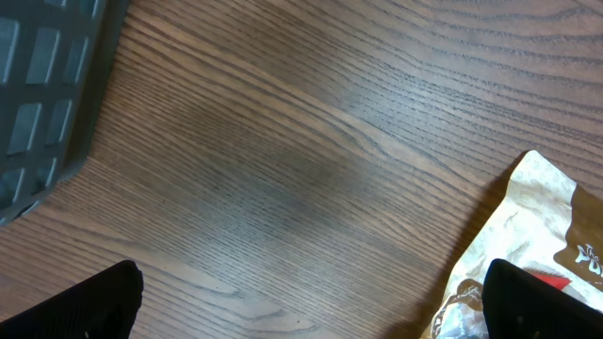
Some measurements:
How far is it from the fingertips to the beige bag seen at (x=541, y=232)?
Roughly 7.2 inches

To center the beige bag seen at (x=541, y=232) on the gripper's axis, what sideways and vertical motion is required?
6.1 inches to the right, then 1.9 inches down

